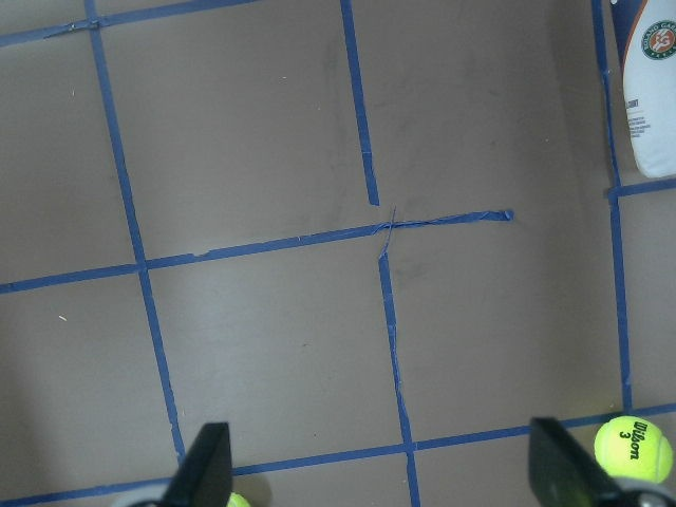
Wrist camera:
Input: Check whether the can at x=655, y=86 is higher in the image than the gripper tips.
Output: Yes.
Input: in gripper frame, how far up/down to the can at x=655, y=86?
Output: Go 17.7cm up.
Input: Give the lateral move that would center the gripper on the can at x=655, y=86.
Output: It's 26.0cm to the right.
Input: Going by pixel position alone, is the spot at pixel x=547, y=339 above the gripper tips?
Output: Yes.
